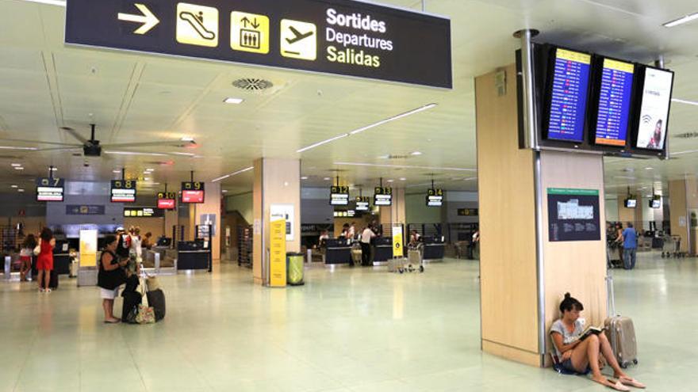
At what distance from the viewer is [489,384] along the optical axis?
15.6ft

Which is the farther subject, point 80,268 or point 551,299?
point 80,268

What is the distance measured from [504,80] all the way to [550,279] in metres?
2.35

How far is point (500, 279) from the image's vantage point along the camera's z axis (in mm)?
5793

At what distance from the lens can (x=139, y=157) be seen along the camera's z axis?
13.6m

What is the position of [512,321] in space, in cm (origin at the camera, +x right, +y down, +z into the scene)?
(185, 143, 560)

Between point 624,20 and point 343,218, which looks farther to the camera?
point 343,218

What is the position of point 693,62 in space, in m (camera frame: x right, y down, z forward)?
(4.20, -1.62, 6.03)

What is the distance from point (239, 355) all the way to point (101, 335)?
8.68ft

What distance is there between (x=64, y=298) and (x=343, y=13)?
1109 cm

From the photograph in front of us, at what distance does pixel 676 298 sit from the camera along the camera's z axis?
10016 millimetres

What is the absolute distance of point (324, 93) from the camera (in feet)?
24.3

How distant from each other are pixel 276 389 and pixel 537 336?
2.79 metres

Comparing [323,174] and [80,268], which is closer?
[80,268]

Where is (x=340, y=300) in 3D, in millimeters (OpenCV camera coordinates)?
(-176, 2217, 10477)

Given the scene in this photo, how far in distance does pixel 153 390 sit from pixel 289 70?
3619 mm

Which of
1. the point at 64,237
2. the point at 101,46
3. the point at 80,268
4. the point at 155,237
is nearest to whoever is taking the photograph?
the point at 101,46

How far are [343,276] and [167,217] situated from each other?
17285mm

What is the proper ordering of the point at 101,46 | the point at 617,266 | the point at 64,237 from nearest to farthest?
the point at 101,46, the point at 617,266, the point at 64,237

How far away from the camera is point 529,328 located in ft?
17.7

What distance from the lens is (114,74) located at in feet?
20.6

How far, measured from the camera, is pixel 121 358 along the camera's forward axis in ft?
19.4

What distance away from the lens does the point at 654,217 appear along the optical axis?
3875 cm
